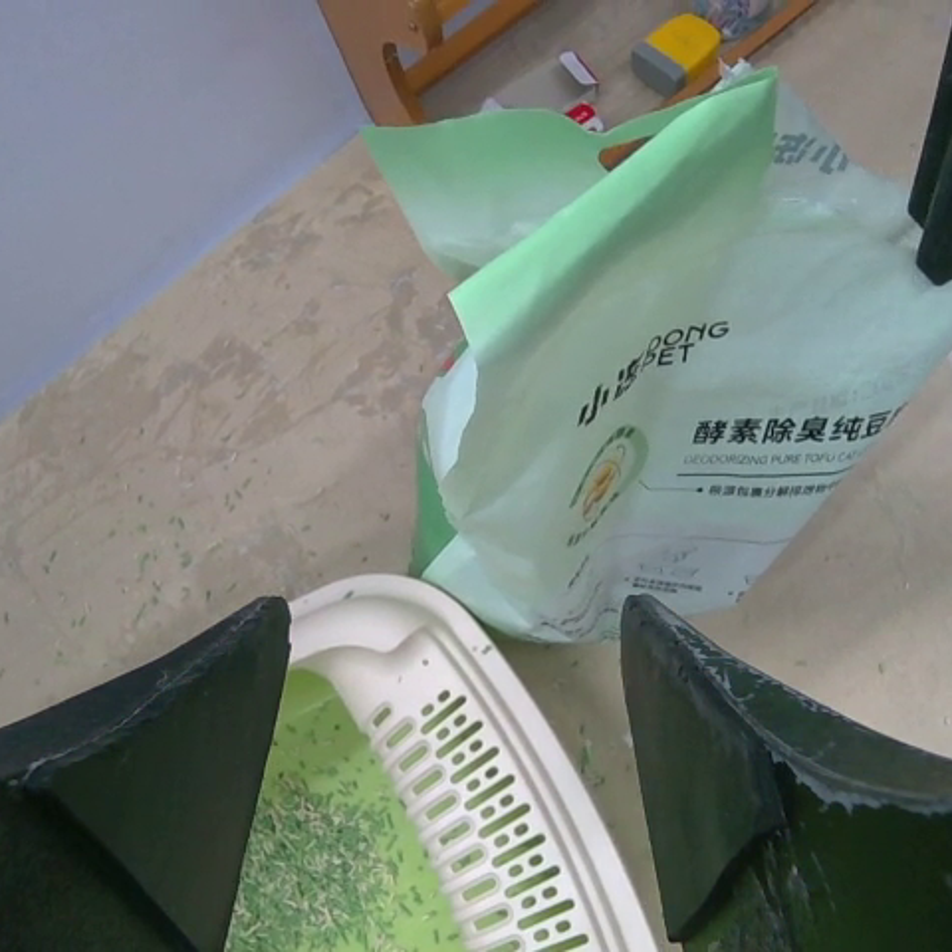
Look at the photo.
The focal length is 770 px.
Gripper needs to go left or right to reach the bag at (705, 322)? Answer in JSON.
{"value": "right"}
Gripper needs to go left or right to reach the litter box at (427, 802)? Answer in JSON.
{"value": "left"}
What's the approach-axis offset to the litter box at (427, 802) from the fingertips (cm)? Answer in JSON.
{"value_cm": 4.2}
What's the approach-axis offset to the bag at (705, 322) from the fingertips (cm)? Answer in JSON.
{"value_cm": 11.8}
